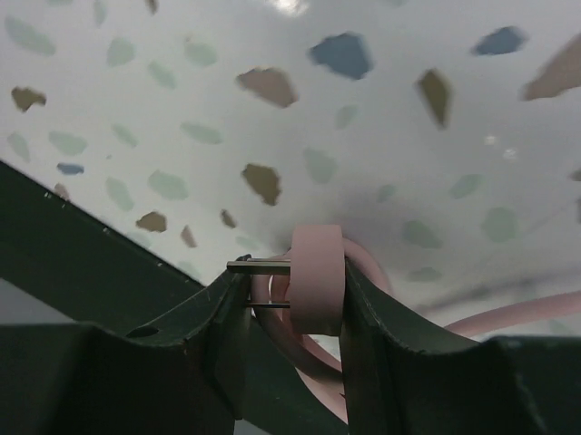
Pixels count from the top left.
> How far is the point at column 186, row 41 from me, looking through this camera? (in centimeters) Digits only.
11.8
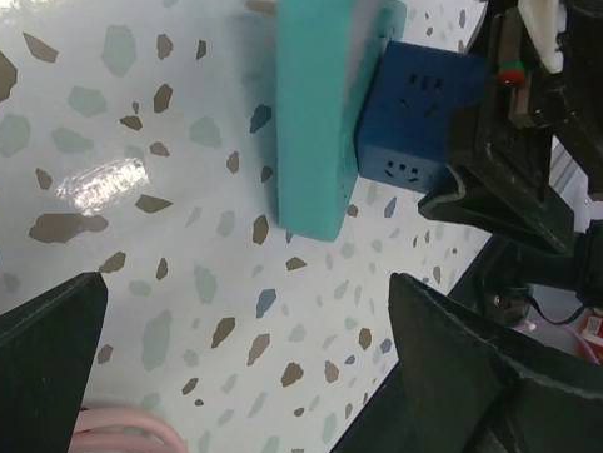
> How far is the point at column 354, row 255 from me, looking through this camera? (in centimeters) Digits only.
33.9
